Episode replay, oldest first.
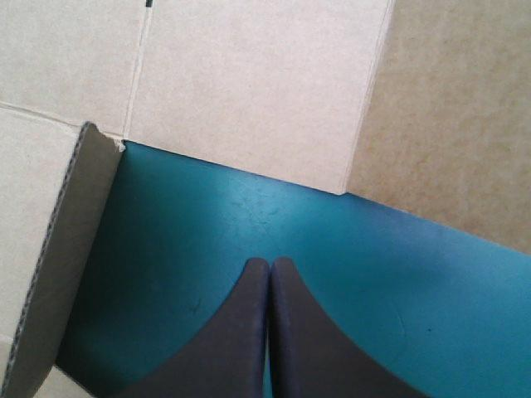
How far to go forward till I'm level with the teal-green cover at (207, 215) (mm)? 61
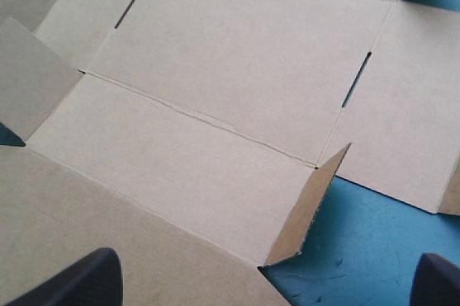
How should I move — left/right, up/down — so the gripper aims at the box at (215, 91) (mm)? 50 left, 5 up
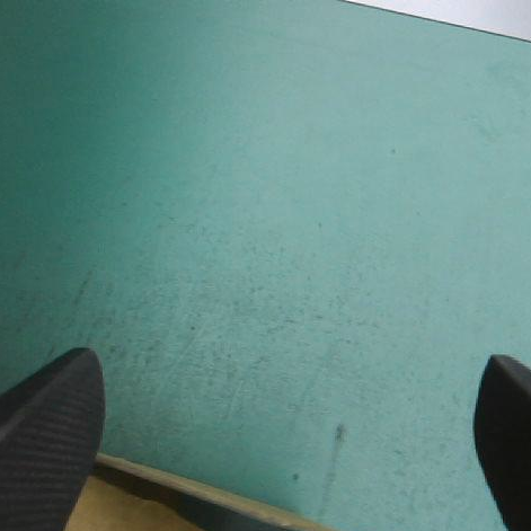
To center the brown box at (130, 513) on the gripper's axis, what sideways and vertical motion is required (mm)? 92 left, 190 down
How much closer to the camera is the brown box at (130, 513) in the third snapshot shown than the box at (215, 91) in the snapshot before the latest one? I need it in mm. 73
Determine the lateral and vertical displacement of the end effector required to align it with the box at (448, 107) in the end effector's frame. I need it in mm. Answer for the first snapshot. 56 right, 49 up
